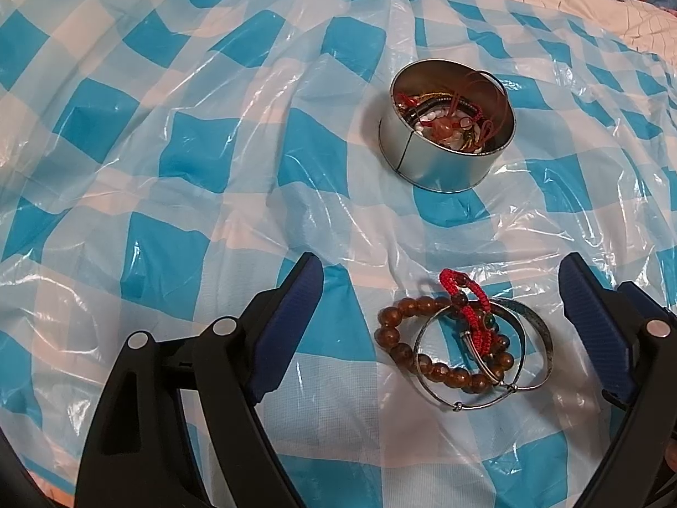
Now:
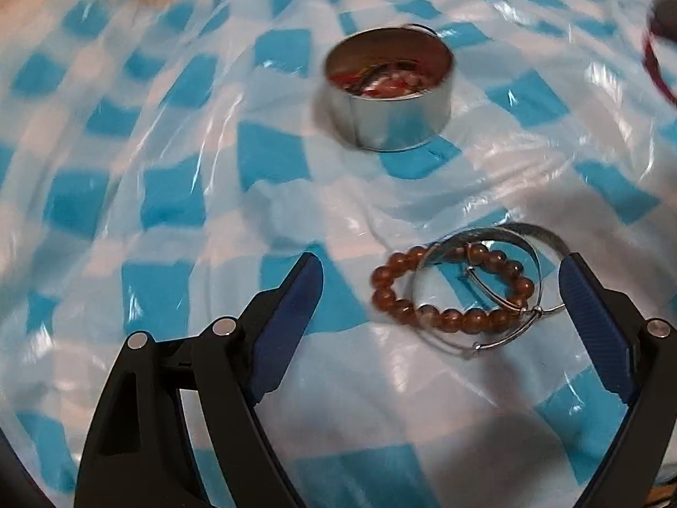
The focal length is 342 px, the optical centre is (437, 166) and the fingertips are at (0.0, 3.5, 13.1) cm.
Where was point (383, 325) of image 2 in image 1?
[383, 363]
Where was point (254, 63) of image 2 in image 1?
[322, 48]
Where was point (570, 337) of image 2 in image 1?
[527, 414]
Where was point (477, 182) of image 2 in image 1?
[494, 252]
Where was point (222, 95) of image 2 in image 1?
[280, 65]
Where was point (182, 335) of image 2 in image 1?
[184, 334]
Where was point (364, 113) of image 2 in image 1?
[417, 149]
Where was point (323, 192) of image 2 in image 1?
[355, 212]
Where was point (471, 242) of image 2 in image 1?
[473, 306]
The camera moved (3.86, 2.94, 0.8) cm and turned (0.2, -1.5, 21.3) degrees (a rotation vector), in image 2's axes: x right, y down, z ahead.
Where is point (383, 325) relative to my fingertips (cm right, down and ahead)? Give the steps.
In image 1: (383, 363)
Lens distortion: too large to triangulate
Estimated depth ≈ 13.2 cm
Right of the camera ≈ -2.3 cm
Down from the camera ≈ 6.7 cm
Offset = (right, down, depth) − fingertips = (-2.3, 6.7, 13.2) − (0.0, 3.5, 13.1) = (-2.3, 3.2, 0.1) cm
If I closed now, would that point be between the fingertips? no
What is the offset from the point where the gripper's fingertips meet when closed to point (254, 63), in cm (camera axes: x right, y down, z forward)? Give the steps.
In image 1: (322, 48)
Lens distortion: too large to triangulate
Estimated depth ≈ 24.3 cm
Right of the camera ≈ -15.0 cm
Down from the camera ≈ -8.4 cm
Offset = (right, down, depth) − fingertips = (-15.0, -8.4, 24.3) − (0.0, 3.5, 13.1) = (-15.0, -11.9, 11.2) cm
If I closed now, would that point be between the fingertips? no
